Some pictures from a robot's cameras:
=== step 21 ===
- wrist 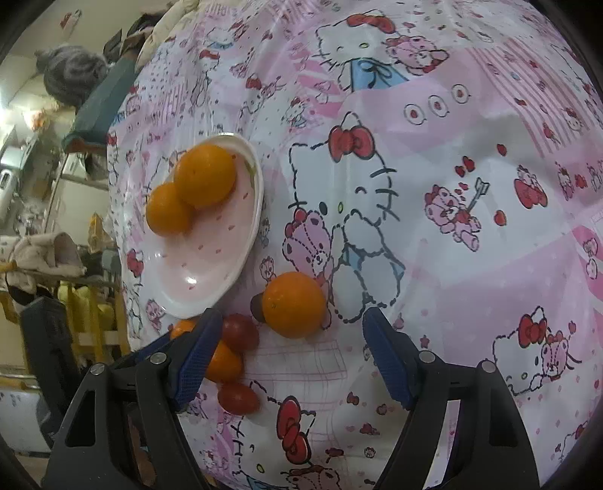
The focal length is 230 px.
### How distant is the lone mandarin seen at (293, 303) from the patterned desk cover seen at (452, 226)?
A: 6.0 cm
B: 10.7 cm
B: 10.7 cm

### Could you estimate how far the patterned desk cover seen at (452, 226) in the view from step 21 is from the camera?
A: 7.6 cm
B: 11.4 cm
B: 11.4 cm

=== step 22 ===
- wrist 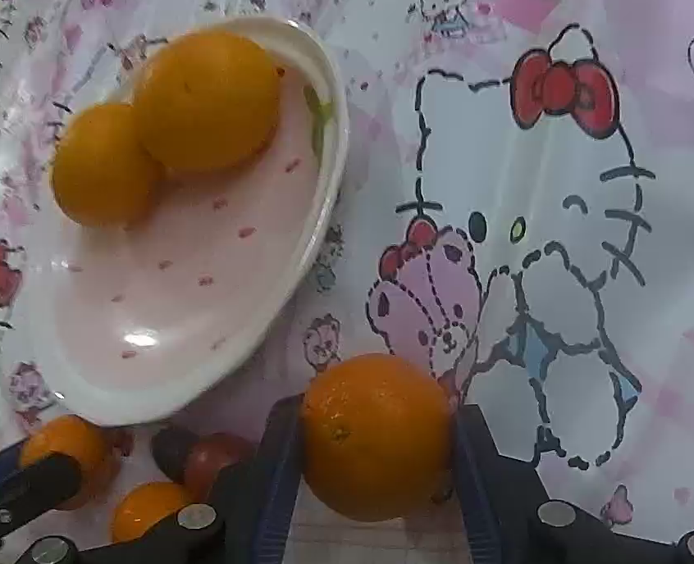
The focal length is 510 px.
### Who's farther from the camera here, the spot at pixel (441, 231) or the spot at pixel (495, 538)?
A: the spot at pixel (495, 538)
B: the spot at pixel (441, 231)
B: the spot at pixel (441, 231)

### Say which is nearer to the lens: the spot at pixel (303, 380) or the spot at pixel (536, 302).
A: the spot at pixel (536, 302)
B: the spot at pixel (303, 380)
A: the spot at pixel (536, 302)

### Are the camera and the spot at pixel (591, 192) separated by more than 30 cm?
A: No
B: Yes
A: No

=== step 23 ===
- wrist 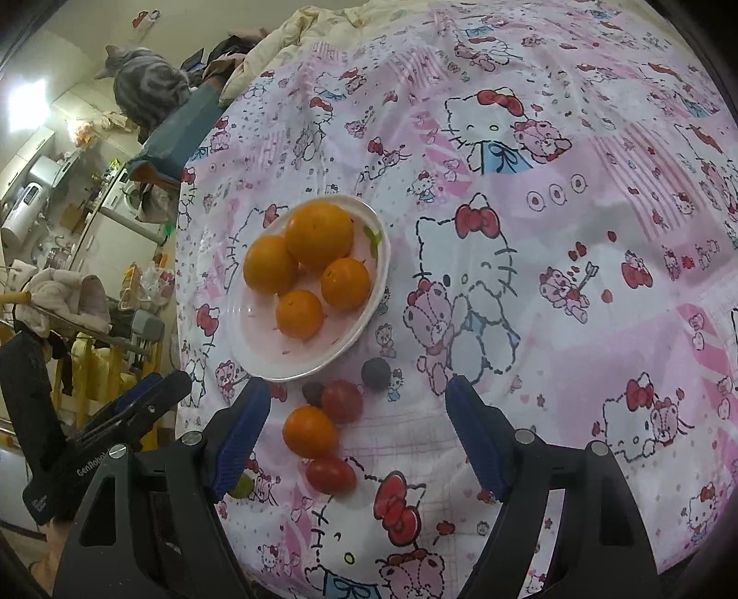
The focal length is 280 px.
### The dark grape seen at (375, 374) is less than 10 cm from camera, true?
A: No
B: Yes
A: No

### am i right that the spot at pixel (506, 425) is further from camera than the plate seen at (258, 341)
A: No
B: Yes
A: No

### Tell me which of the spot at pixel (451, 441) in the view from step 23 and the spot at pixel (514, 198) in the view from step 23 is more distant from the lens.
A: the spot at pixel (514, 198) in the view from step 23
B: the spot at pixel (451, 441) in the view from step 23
A: the spot at pixel (514, 198) in the view from step 23

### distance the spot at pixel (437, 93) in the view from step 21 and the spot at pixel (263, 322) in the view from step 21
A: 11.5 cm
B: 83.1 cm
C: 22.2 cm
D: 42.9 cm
C: 22.2 cm

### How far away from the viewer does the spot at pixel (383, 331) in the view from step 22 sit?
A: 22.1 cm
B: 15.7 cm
B: 15.7 cm

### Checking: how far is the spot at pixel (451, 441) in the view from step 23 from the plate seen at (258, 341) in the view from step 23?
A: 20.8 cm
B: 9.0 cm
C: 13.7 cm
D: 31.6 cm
A: 20.8 cm

